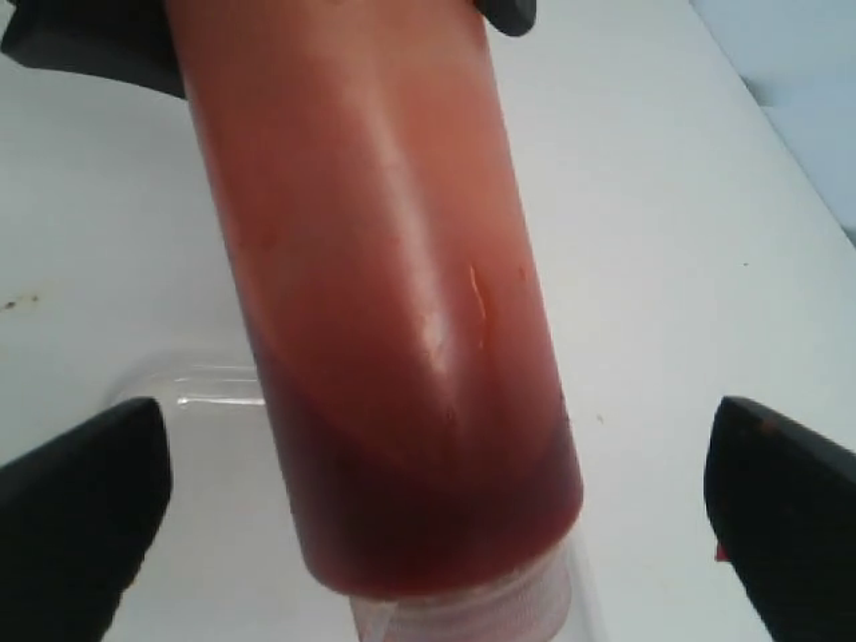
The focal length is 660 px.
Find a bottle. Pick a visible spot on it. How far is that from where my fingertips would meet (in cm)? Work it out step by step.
Where the fingertips would meet: at (435, 479), depth ≈ 12.0 cm
Bottle: at (349, 117), depth ≈ 12.6 cm
Forward = object depth - fingertip depth = 12.6 - 12.0 = 0.6 cm
Right of the fingertips ≈ -1.6 cm
Down from the fingertips ≈ -6.7 cm
Straight-line distance = sqrt(forward^2 + right^2 + down^2) = sqrt(0.6^2 + (-1.6)^2 + (-6.7)^2) = 6.9 cm
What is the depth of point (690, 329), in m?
0.419
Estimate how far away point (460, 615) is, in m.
0.141
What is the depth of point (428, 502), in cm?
13.1
